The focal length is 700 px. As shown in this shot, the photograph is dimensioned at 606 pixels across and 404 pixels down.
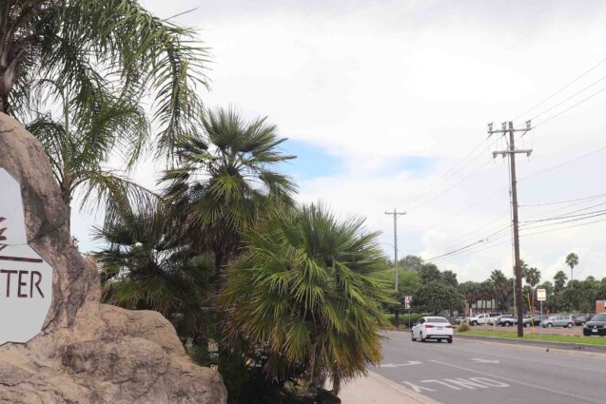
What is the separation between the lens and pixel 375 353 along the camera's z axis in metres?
8.25

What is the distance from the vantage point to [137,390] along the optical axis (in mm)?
7623

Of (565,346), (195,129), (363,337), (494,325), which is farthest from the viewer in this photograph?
(494,325)

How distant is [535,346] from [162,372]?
2563 centimetres

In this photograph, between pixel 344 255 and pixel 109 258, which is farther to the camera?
pixel 109 258

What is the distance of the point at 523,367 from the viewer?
19795 mm

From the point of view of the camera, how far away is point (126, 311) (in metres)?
8.49

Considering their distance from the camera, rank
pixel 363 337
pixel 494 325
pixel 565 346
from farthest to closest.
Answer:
pixel 494 325
pixel 565 346
pixel 363 337

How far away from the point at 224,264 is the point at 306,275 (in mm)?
2552

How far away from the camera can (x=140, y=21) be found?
28.6ft

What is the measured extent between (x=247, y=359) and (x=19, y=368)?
3.30 meters

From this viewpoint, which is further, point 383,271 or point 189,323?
point 189,323

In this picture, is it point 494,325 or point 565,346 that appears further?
point 494,325

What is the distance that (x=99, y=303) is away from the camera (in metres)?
8.34

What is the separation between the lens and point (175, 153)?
10062 millimetres

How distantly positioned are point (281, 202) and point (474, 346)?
2352cm

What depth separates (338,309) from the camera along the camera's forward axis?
8.13 m

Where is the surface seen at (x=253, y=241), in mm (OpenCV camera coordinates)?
(-618, 502, 8780)

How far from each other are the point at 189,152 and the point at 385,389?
744 centimetres

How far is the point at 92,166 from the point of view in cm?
966

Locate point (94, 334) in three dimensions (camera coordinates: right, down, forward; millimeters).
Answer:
(-2345, 1490, 7852)

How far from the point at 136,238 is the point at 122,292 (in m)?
0.93

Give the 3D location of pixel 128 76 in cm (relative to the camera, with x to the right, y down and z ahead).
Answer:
(-230, -165, 942)
